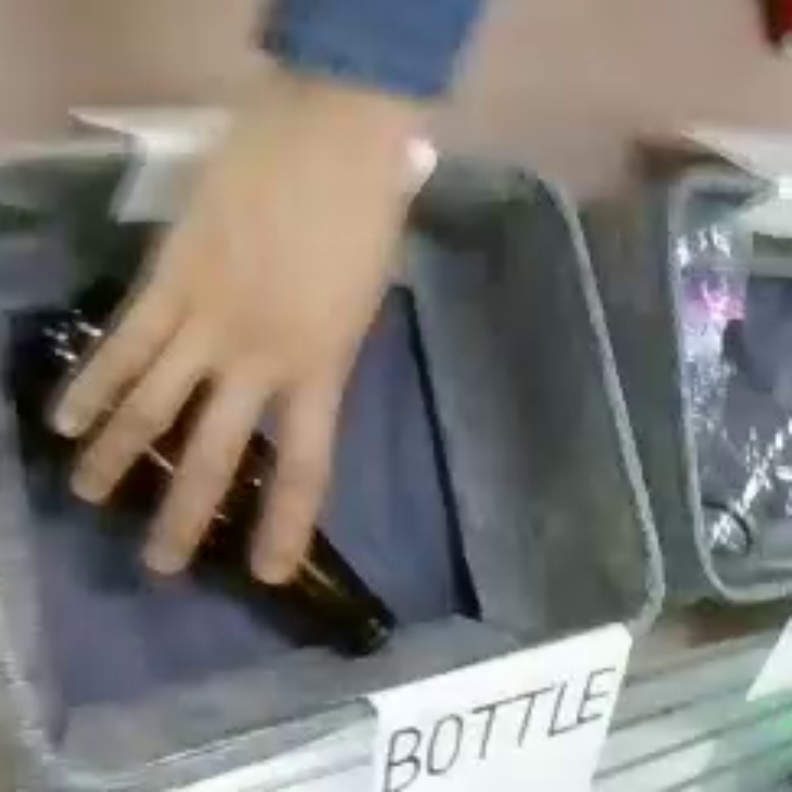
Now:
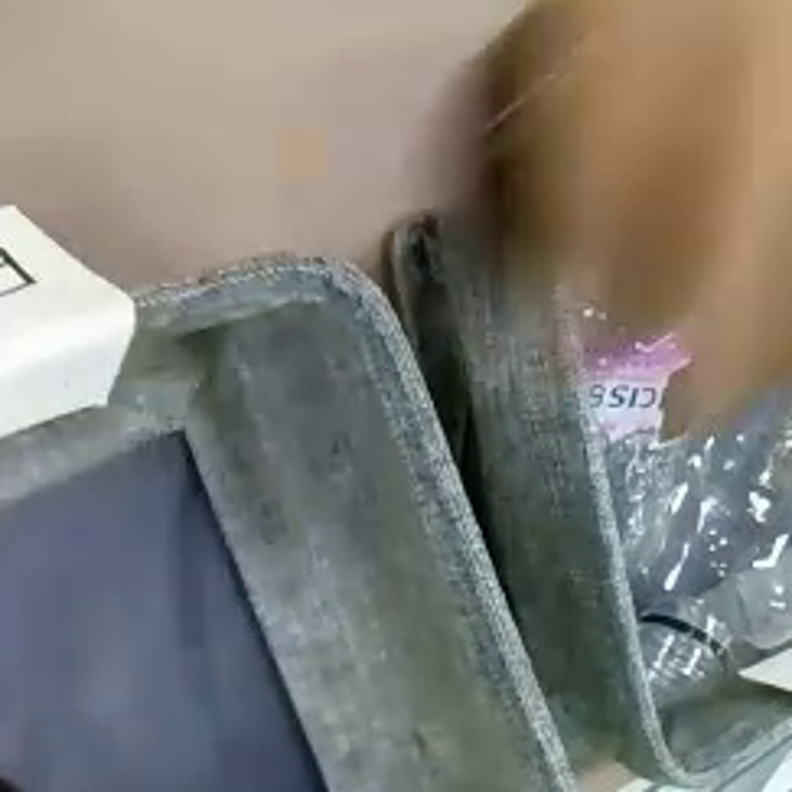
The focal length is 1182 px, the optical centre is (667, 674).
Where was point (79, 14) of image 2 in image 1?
hidden
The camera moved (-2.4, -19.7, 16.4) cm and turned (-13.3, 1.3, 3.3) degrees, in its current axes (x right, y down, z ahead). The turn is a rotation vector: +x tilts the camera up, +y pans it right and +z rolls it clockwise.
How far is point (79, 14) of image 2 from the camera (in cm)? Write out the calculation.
Same point in image 1: hidden, so can't triangulate
Depth: about 31.6 cm
